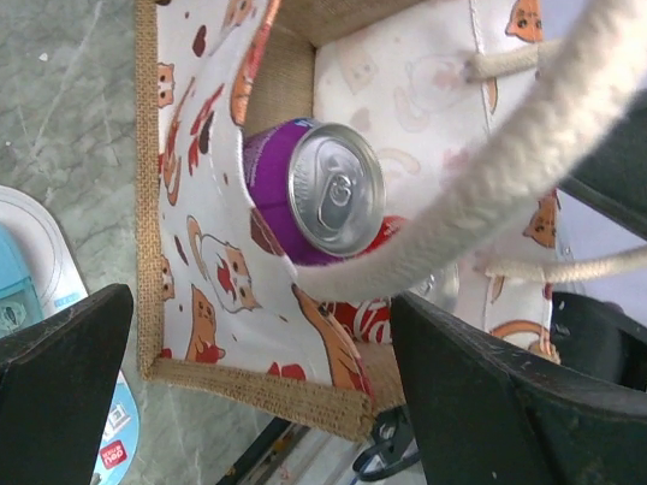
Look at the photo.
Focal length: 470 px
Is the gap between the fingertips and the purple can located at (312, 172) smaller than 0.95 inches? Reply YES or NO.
NO
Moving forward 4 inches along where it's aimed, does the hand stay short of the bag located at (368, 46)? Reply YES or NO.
YES
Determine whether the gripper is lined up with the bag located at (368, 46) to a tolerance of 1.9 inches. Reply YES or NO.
NO
